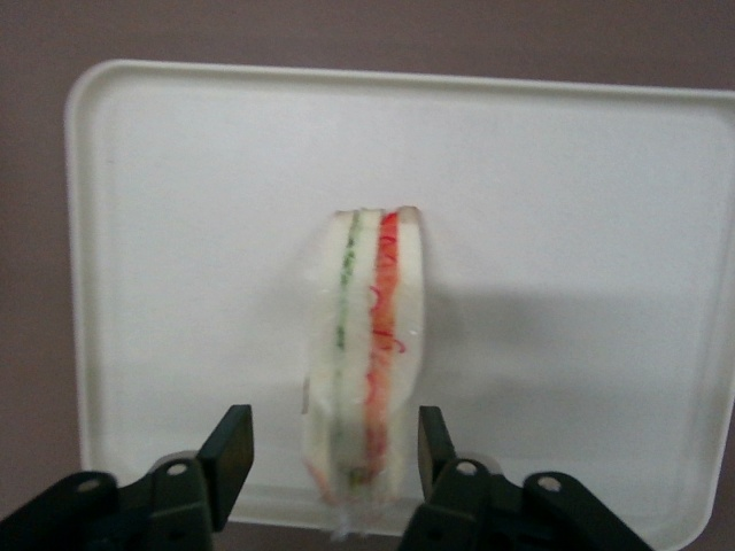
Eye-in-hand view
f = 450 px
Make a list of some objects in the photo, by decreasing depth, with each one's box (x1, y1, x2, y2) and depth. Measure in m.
1. white plastic tray: [67, 61, 735, 549], 0.251 m
2. wrapped sandwich: [303, 207, 424, 531], 0.201 m

